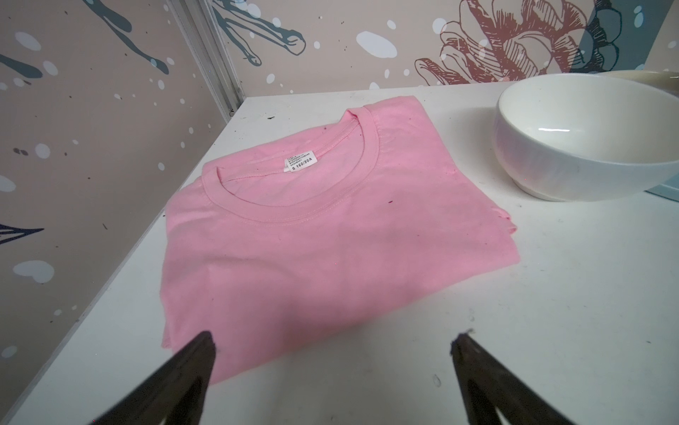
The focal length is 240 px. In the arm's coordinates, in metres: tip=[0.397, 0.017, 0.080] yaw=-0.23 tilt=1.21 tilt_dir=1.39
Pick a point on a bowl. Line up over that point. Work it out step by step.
Bowl: at (585, 137)
Going straight down, the gripper lands at: (349, 377)
Offset right in the image ≈ 0.213 m
Offset up in the image ≈ 0.153 m
Image right, in the arm's axes = (cos(yaw), sin(yaw)) = (cos(-0.23), sin(-0.23)) = (0.974, -0.228)
Image up, in the arm's axes = (-sin(yaw), cos(yaw)) = (0.228, 0.974)
Move = offset right * image right + offset up * image up = 0.213 * (0.974, -0.228) + 0.153 * (0.228, 0.974) = (0.242, 0.100) m
Target = tip + move = (0.397, 0.017) + (0.242, 0.100) = (0.639, 0.117) m
Length of the move = sqrt(0.242^2 + 0.100^2) = 0.262 m
Lined up before the move (within 0.02 m)? 0.262 >= 0.02, so no
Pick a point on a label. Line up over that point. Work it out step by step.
Label: at (305, 160)
Going straight down, the gripper lands at: (349, 377)
Offset right in the image ≈ -0.040 m
Offset up in the image ≈ 0.183 m
Image right, in the arm's axes = (cos(yaw), sin(yaw)) = (cos(-0.23), sin(-0.23)) = (0.974, -0.228)
Image up, in the arm's axes = (-sin(yaw), cos(yaw)) = (0.228, 0.974)
Move = offset right * image right + offset up * image up = -0.040 * (0.974, -0.228) + 0.183 * (0.228, 0.974) = (0.003, 0.187) m
Target = tip + move = (0.397, 0.017) + (0.003, 0.187) = (0.400, 0.204) m
Length of the move = sqrt(0.003^2 + 0.187^2) = 0.187 m
Lined up before the move (within 0.02 m)? 0.187 >= 0.02, so no
